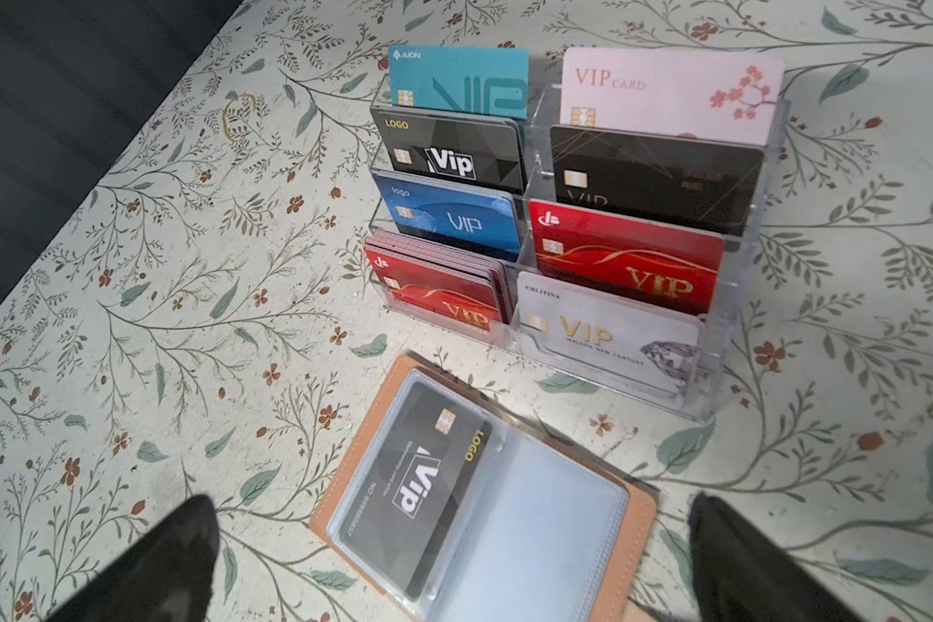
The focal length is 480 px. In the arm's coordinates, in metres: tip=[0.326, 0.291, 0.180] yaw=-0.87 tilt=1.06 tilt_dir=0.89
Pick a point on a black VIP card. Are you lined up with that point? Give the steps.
Black VIP card: pixel (415, 485)
Spot straight below the gripper: (564, 549)
Gap right in the image ~ -0.075 m
Gap up in the image ~ 0.029 m
Image right, in the arm's axes = (cos(yaw), sin(yaw)) = (cos(-0.87), sin(-0.87)) = (0.645, -0.764)
Image up, in the arm's axes = (-sin(yaw), cos(yaw)) = (0.764, 0.645)
Move = gap right * image right + gap up * image up = -0.075 * (0.645, -0.764) + 0.029 * (0.764, 0.645) = (-0.026, 0.076) m
Goal = tip + move = (0.326, 0.291) + (-0.026, 0.076) = (0.300, 0.367) m
Distance to move = sqrt((-0.026)**2 + 0.076**2) = 0.080 m
Lined up (within 0.02 m)? 0.080 >= 0.02, so no
